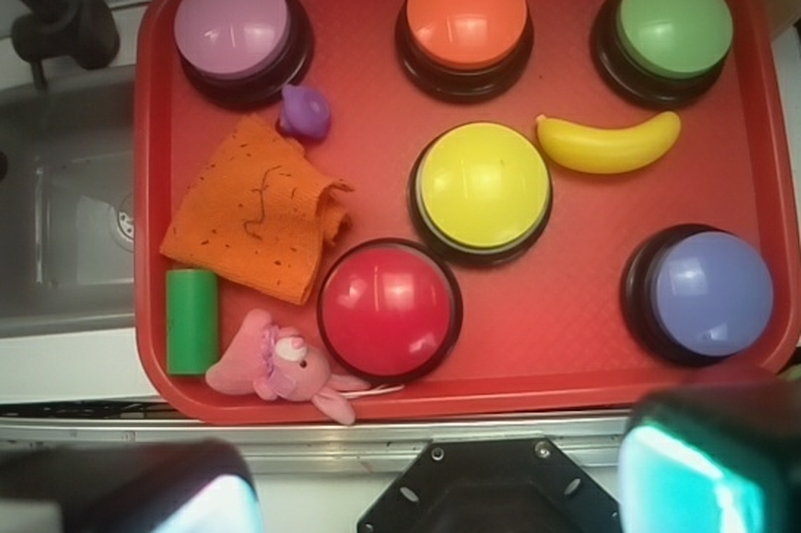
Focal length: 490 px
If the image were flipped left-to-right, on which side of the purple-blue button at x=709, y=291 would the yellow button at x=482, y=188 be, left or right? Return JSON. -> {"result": "right"}
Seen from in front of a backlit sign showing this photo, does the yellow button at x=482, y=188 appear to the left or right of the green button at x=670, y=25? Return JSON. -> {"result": "left"}
